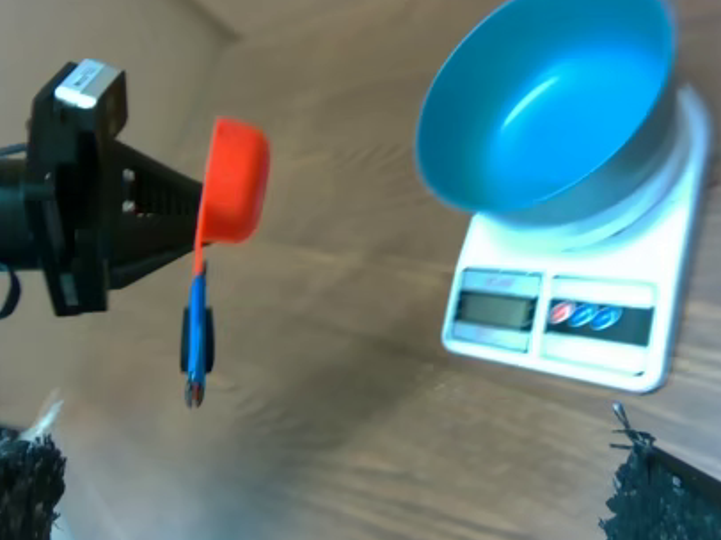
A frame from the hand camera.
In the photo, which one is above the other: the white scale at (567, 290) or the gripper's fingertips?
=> In the photo, the white scale at (567, 290) is above the gripper's fingertips.
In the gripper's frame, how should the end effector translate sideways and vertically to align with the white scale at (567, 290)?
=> Go 14.2 cm right and 9.9 cm down.
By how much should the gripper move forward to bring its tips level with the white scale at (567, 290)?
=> Estimated 25.8 cm.
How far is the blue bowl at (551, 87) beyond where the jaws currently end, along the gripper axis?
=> Still 36.0 cm.
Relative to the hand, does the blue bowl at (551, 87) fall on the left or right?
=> For the blue bowl at (551, 87), it's right.
